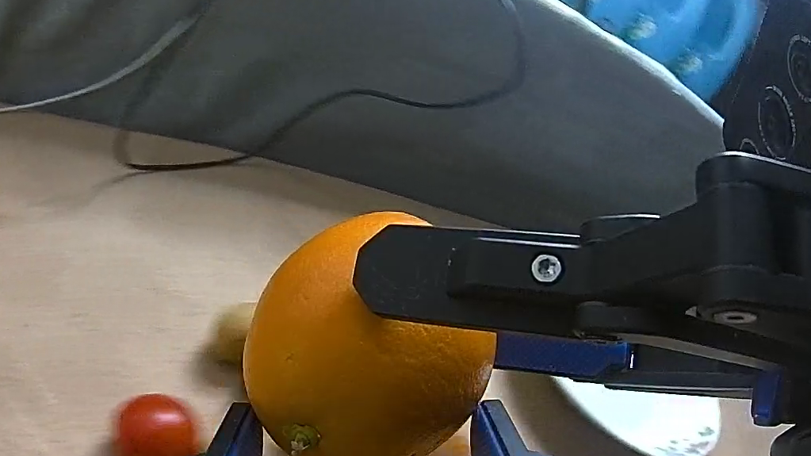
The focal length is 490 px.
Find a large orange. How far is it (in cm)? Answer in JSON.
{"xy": [352, 390], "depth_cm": 9.5}
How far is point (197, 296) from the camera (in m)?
0.230
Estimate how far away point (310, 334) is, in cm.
9.6
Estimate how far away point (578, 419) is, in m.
0.267
